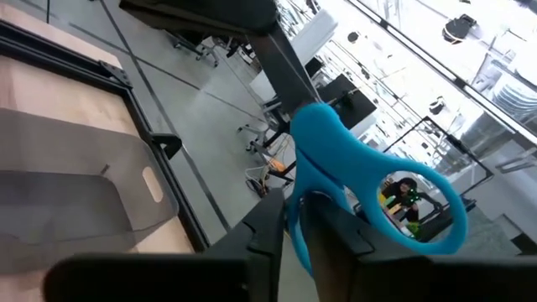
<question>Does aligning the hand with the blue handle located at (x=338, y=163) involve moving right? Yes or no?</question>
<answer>yes</answer>
